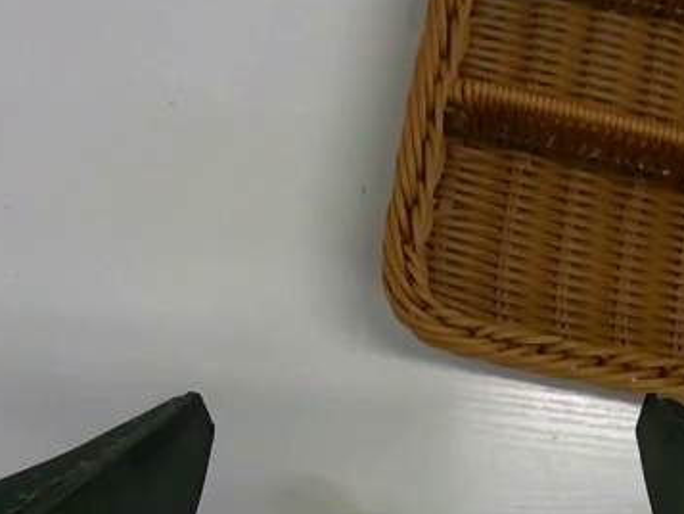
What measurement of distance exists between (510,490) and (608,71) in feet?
0.68

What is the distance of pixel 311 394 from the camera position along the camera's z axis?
34.8cm

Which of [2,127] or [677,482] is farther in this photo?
[2,127]

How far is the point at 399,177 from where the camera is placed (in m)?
0.30

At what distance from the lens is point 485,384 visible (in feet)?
1.12

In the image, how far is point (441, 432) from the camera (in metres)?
0.34

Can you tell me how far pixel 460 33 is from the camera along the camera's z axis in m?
0.31

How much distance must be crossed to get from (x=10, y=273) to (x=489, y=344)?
0.22 meters

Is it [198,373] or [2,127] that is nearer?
[198,373]

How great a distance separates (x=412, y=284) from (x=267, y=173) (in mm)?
110

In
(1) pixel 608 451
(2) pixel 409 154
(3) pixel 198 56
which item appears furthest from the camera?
(3) pixel 198 56

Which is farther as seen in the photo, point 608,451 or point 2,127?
point 2,127

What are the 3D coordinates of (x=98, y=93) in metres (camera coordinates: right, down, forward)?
(-0.112, -0.076, 0.379)

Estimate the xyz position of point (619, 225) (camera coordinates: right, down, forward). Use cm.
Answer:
(13.1, -1.5, 34.3)

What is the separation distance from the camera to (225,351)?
35.5cm

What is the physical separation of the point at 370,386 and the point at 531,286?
0.09 m

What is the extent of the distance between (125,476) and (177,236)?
256mm

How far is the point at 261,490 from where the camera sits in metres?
0.34

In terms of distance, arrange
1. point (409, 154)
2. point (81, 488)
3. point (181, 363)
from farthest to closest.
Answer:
point (181, 363), point (409, 154), point (81, 488)

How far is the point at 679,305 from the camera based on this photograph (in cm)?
33.5

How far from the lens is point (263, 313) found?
1.169 ft

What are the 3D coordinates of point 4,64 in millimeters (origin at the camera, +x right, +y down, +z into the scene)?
(-156, -89, 385)

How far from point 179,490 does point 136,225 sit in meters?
0.25
